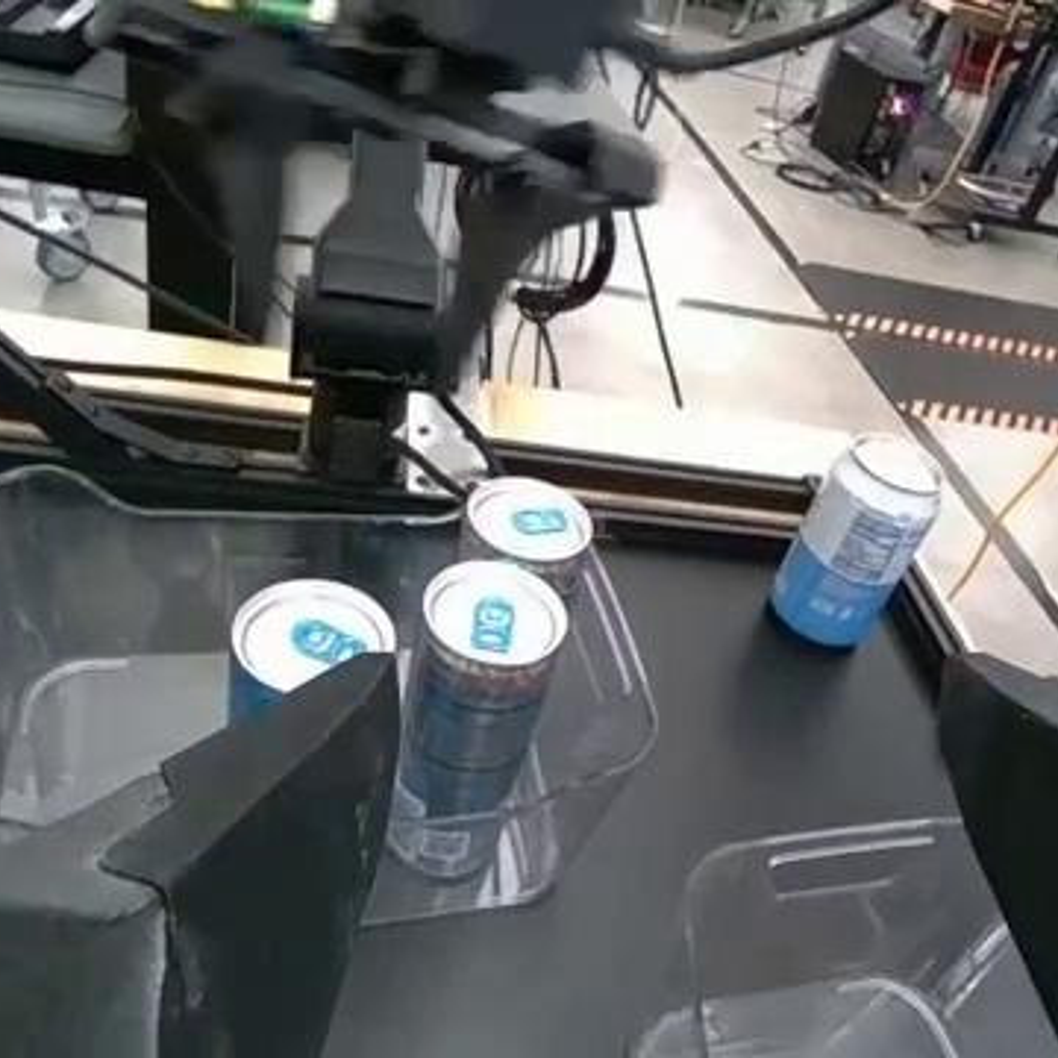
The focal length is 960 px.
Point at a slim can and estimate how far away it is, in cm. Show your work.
Location: (527, 527)
Edge pixels: (469, 504), (584, 555)
Apparent size = sqrt((584 - 469)^2 + (555 - 504)^2) = 126 px
Real size ≈ 5.1 cm
Depth = focal length * real size / apparent size = 960 * 5.1 / 126 = 38.9 cm
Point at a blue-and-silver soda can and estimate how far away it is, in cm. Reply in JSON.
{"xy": [495, 621], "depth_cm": 34.1}
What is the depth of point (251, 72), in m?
0.27
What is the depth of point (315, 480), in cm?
56.5
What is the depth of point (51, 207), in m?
2.24
